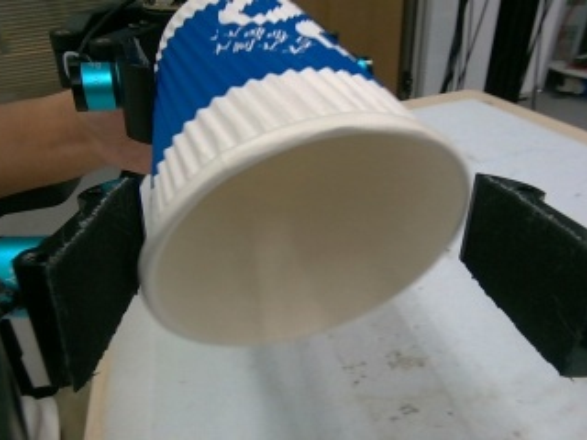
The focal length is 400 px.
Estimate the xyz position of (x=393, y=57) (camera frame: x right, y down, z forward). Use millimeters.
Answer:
(464, -759, 1881)

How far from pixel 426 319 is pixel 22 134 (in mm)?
305

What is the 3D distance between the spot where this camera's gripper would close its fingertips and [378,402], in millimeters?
148

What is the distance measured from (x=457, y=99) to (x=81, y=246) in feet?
2.144

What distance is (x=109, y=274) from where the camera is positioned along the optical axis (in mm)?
79

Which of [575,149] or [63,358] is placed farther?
[575,149]

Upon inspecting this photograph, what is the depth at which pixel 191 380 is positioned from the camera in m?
0.237

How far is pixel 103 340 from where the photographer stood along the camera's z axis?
0.254 feet

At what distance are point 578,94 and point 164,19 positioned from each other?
9.572 feet

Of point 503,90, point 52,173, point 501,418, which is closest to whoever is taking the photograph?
point 501,418

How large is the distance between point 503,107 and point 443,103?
86 millimetres

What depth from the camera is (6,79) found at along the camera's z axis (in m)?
1.661

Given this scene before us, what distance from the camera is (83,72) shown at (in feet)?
0.413

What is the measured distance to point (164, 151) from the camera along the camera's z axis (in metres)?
0.092

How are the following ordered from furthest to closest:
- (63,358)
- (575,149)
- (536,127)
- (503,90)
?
1. (503,90)
2. (536,127)
3. (575,149)
4. (63,358)

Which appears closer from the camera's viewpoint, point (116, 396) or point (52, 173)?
point (116, 396)

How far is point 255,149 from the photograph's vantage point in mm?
66

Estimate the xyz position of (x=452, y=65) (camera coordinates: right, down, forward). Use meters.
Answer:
(0.471, -0.462, 1.206)

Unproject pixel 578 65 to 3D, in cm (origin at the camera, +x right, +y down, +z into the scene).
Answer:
(168.1, -91.7, 242.3)

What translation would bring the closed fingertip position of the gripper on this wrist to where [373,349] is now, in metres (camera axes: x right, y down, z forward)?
(0.046, 0.074, 0.136)

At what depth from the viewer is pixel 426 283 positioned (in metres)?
0.293

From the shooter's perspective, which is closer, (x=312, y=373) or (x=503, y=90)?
(x=312, y=373)

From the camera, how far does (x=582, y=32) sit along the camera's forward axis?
2493mm

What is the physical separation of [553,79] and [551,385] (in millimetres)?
2892

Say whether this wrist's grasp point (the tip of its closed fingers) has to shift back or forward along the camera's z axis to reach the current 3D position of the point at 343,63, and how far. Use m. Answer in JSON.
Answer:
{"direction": "back", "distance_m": 0.024}

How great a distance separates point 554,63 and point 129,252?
307.2 centimetres

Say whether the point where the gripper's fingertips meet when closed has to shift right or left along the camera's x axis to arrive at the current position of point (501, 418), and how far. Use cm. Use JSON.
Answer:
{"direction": "right", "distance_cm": 10.3}
